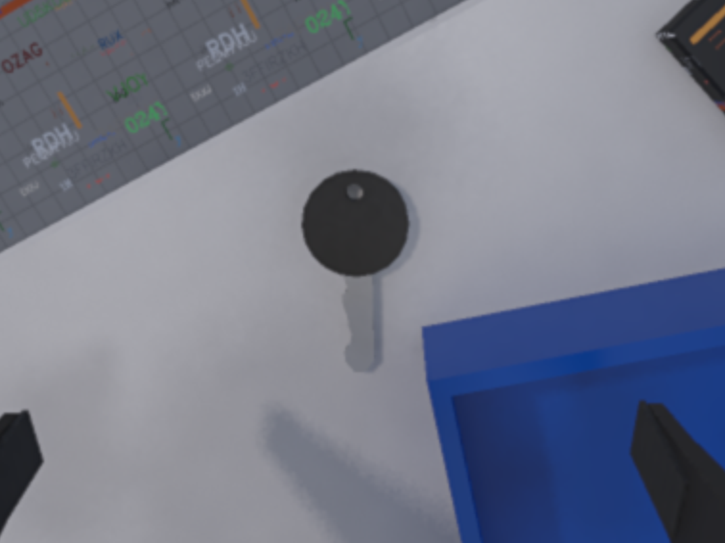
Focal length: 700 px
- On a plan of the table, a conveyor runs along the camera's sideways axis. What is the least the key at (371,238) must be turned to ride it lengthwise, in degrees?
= 73
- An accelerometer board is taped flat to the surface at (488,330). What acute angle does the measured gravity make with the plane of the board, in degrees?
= 0
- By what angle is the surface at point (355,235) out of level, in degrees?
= 0
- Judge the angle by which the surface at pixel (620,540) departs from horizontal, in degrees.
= 0
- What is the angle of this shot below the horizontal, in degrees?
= 74
